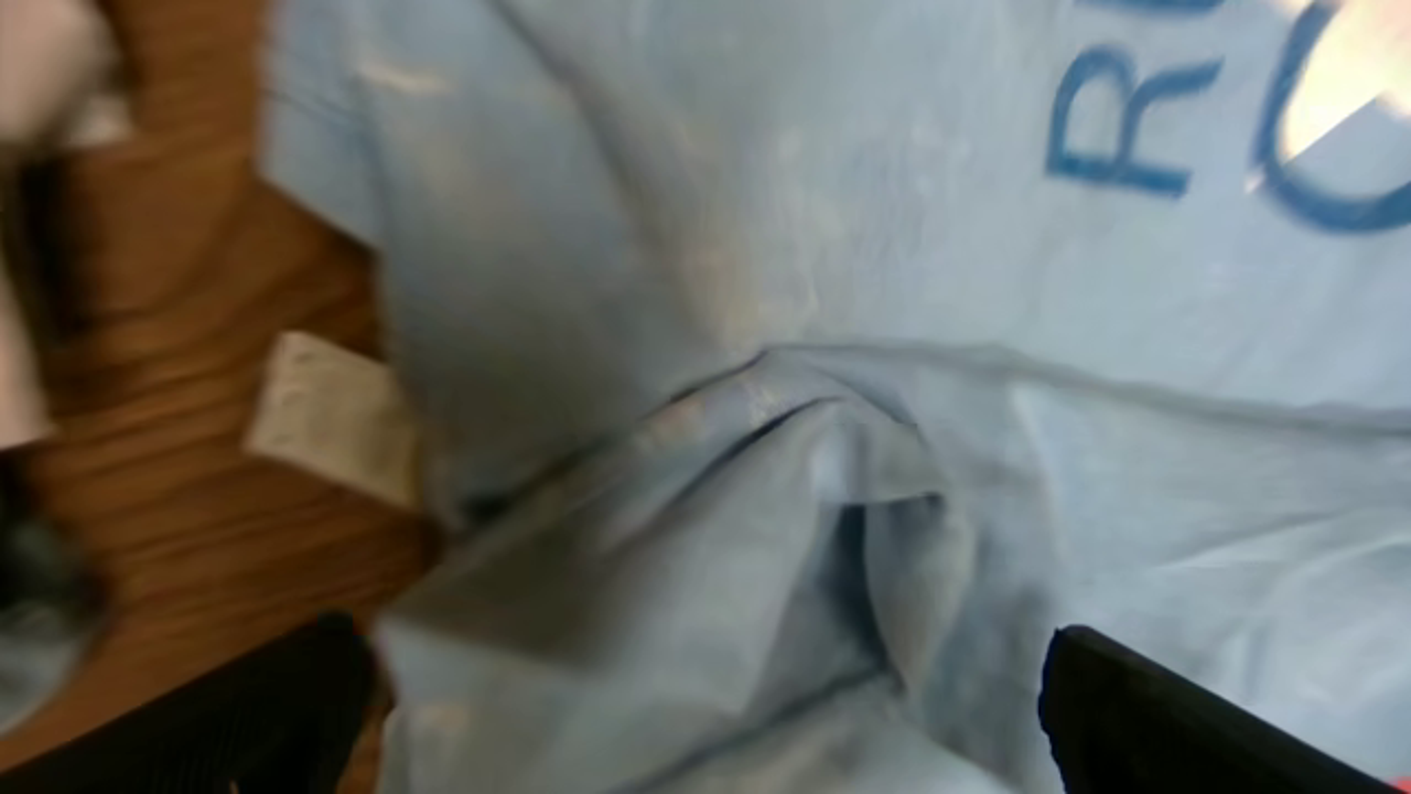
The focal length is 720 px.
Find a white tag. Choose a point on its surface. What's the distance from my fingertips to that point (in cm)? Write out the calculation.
Where the fingertips would meet: pixel (700, 652), depth ~ 9.5 cm
White tag: pixel (331, 415), depth ~ 14.9 cm
Ahead = object depth - fingertip depth = 14.9 - 9.5 = 5.4 cm
Right of the fingertips ~ -7.8 cm
Down from the fingertips ~ -3.0 cm
Straight-line distance = sqrt(ahead**2 + right**2 + down**2) = sqrt(5.4**2 + (-7.8)**2 + (-3.0)**2) = 9.9 cm
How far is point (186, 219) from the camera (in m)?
0.14
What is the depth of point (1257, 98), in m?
0.15
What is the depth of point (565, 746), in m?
0.14
